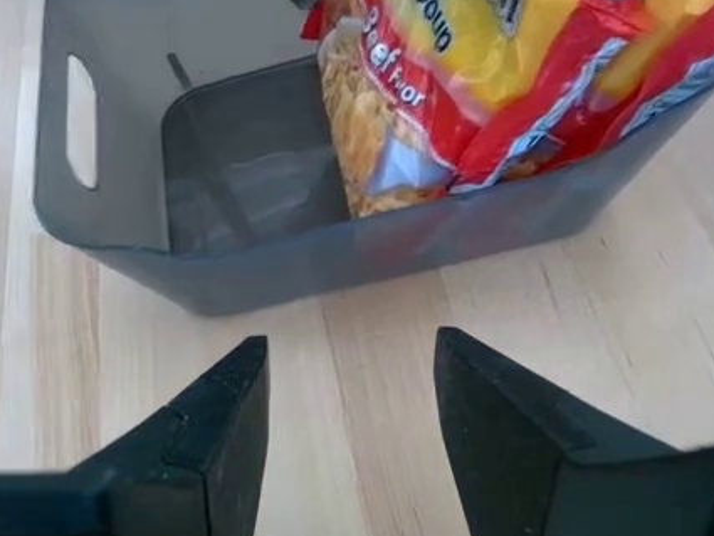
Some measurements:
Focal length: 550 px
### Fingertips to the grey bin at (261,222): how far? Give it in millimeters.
131 millimeters

